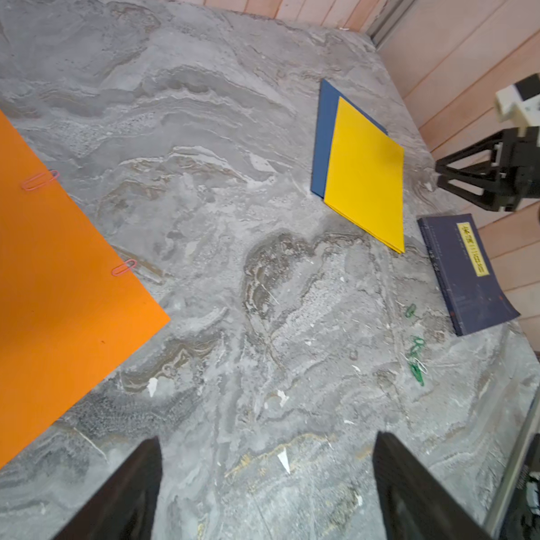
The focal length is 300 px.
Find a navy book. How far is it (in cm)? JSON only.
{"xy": [465, 276], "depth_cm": 48.5}
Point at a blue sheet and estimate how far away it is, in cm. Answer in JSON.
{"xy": [326, 136], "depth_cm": 43.4}
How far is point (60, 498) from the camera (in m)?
0.189
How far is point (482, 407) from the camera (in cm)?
43.1
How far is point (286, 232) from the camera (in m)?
0.345
